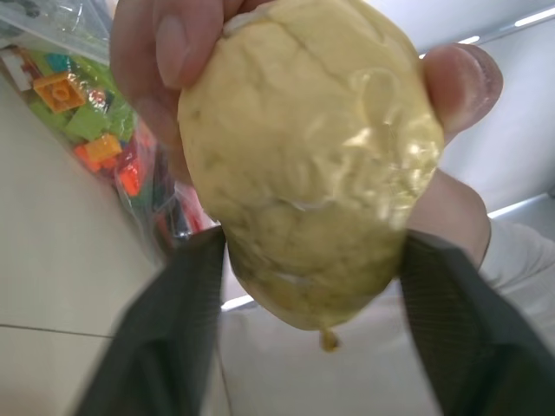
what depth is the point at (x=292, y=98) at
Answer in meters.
around 0.068m
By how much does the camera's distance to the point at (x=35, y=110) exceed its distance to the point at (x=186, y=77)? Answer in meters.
around 0.248m
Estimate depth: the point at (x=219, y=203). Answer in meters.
around 0.083m
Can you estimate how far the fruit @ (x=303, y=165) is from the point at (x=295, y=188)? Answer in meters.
around 0.005m
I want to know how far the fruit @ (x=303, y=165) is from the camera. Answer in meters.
around 0.068m
